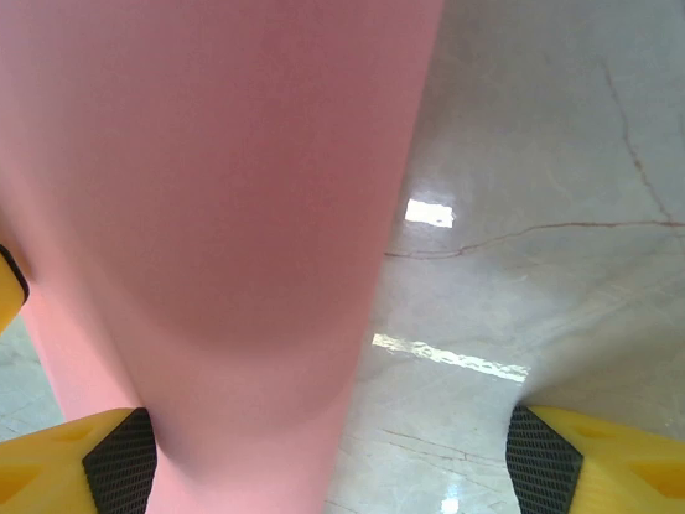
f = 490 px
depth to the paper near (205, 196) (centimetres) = 7.9
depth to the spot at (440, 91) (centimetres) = 6.2
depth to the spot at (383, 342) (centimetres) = 9.1
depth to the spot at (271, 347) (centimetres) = 9.6
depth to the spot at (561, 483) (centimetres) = 7.5
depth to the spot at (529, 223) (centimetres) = 6.9
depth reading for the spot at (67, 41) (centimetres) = 7.0
